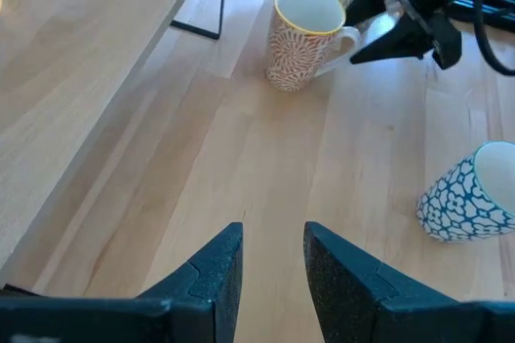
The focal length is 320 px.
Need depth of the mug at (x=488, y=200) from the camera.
27.9 centimeters.

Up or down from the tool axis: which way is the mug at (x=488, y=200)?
Down.

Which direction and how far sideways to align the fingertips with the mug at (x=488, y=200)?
20.8 centimeters right.

